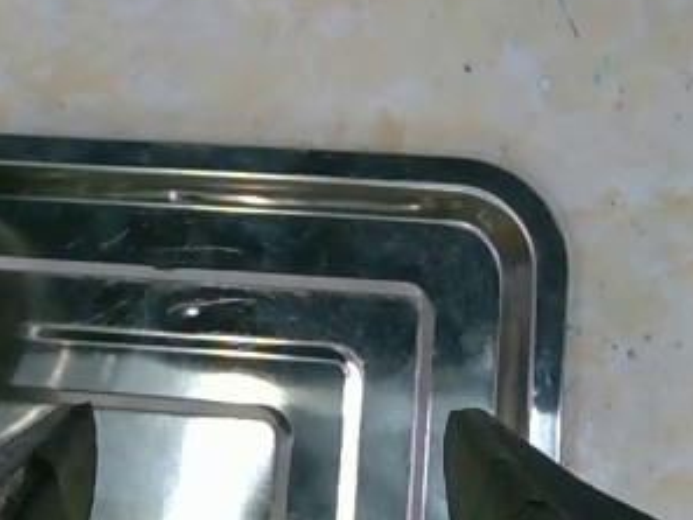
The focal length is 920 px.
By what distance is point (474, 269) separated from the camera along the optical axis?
30.1 centimetres

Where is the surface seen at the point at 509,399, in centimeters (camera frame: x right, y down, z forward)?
(5.2, 4.5, 29.3)

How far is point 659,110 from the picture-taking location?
310mm

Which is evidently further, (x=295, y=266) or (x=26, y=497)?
(x=295, y=266)

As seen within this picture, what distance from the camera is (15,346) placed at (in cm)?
30.1

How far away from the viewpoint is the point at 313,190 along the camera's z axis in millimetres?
303

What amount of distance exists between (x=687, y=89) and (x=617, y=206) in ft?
0.151

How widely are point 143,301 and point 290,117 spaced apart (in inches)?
3.13

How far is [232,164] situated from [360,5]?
7.2 cm

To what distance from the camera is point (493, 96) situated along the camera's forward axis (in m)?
0.312

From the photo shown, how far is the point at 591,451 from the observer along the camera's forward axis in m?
0.294

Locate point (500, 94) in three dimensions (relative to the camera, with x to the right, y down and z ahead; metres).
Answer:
(0.051, -0.055, 0.312)

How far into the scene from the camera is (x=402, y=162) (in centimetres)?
30.0

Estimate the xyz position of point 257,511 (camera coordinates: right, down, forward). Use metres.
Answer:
(-0.029, 0.082, 0.292)

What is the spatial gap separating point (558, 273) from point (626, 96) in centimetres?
6.7

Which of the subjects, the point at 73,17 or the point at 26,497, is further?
the point at 73,17

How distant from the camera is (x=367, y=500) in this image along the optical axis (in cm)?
29.2

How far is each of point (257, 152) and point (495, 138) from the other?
0.079 meters

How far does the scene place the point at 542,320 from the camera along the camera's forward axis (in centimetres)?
29.0

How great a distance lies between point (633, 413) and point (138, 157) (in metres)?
0.181

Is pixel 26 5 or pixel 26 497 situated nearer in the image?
pixel 26 497
